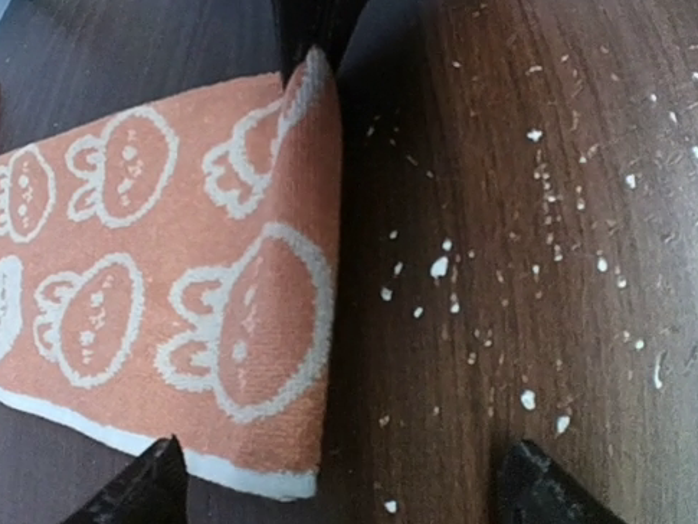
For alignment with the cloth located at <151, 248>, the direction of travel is left.
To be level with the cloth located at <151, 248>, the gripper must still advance three inches.
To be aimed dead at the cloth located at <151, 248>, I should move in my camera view up.
